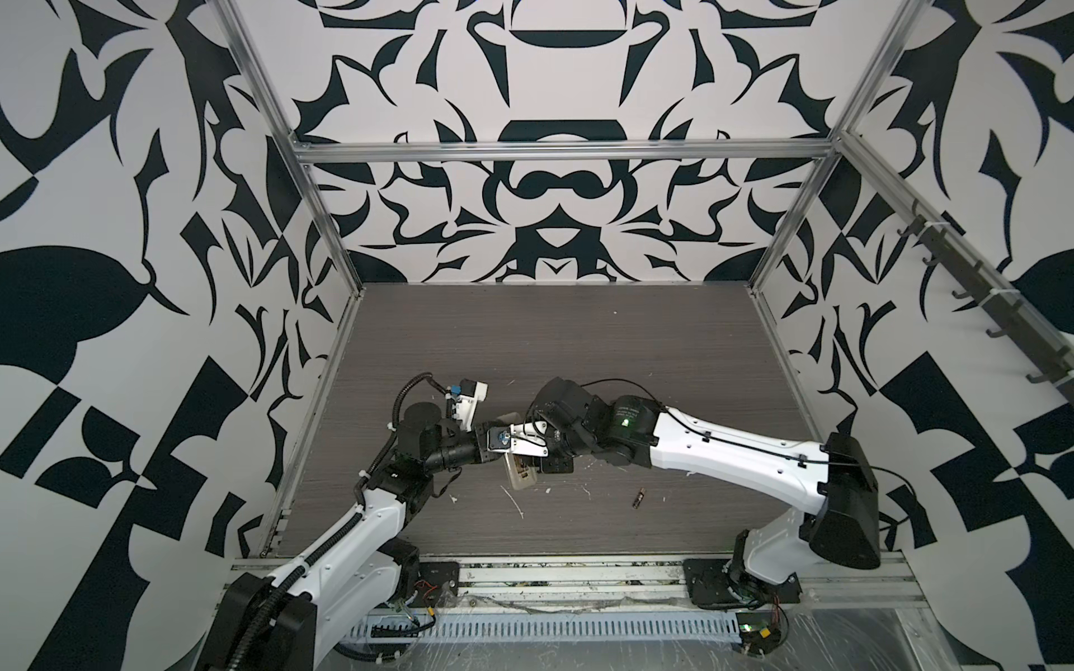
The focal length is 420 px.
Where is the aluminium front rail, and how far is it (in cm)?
(793, 585), 74.9 cm
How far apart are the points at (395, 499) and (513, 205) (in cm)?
74.9
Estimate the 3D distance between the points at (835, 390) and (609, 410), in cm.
68.4
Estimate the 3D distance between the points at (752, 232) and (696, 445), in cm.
86.2
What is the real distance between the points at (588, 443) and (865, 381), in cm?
68.7
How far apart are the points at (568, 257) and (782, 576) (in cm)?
85.8
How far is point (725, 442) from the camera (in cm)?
48.0
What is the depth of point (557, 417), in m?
0.565
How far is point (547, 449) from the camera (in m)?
0.644
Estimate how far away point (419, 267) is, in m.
1.233
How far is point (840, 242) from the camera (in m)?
0.946
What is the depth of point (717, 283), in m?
1.260
